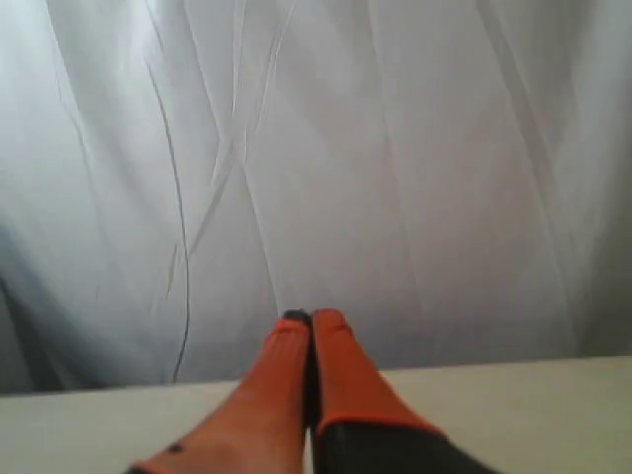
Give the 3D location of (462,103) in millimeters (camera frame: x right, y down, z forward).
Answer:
(211, -162, 697)

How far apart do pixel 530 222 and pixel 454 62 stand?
0.862ft

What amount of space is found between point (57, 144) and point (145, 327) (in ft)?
1.180

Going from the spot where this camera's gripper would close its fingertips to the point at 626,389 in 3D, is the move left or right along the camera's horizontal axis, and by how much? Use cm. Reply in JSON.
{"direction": "right", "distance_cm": 37.1}

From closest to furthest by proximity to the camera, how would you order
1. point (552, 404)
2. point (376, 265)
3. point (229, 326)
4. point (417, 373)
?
point (552, 404), point (417, 373), point (376, 265), point (229, 326)

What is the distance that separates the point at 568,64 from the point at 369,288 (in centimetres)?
43.5

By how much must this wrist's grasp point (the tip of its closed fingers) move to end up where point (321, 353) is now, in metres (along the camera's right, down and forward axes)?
(0.002, -0.006, -0.027)

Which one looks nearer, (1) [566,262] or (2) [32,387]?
(1) [566,262]

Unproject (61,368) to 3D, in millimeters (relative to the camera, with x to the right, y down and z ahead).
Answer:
(-552, 332, 1073)

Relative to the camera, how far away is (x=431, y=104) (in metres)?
0.704

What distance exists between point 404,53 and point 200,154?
0.350 m

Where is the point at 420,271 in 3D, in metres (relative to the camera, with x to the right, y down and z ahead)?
(0.170, 0.087, 0.784)

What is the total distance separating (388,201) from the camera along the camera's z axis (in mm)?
759

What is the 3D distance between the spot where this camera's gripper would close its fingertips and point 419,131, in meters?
0.638

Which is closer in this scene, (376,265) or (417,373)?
(417,373)

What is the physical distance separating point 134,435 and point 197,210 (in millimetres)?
347

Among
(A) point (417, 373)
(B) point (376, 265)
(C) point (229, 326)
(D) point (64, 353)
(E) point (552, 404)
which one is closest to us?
(E) point (552, 404)

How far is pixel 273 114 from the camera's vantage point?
0.747 meters

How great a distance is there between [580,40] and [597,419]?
0.470 metres

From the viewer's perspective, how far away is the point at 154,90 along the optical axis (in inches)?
30.29

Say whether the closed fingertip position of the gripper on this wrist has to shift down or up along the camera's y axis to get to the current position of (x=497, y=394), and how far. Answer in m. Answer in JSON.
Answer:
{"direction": "down", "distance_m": 0.191}

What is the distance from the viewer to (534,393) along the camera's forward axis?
606 millimetres

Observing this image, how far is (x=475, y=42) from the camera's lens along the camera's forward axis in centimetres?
66.9

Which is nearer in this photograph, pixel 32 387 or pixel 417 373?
pixel 417 373

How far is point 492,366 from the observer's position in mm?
685

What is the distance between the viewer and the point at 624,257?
72.4cm

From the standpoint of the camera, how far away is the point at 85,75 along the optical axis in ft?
2.568
